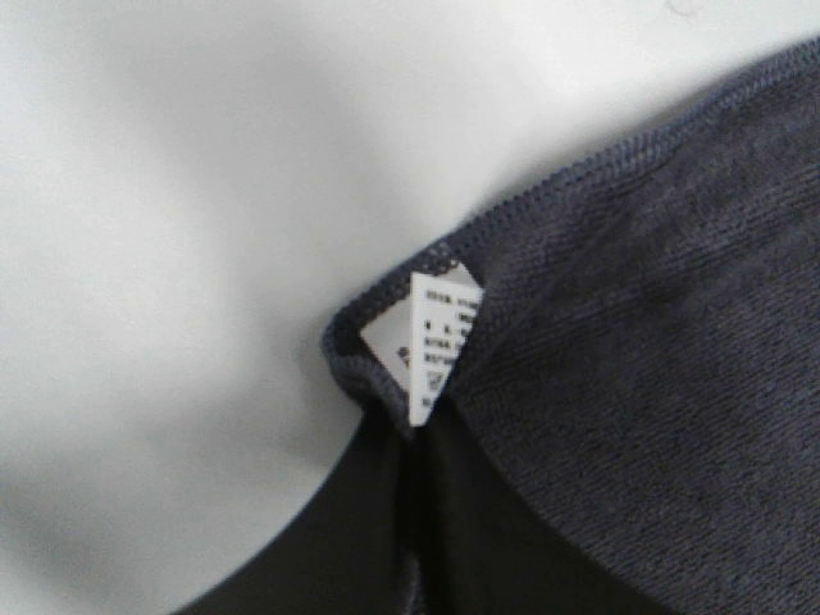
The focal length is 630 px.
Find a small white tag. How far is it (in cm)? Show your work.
Pixel: (388, 336)
Edges: (379, 317), (458, 354)
Span in the image = sqrt((458 - 379)^2 + (354 - 317)^2) = 87 px
Actual span ≈ 1.7 cm
Depth = focal length * actual span / span in the image = 630 * 1.7 / 87 = 12.3 cm
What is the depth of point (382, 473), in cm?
8.9
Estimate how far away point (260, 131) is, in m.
0.123
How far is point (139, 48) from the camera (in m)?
0.118
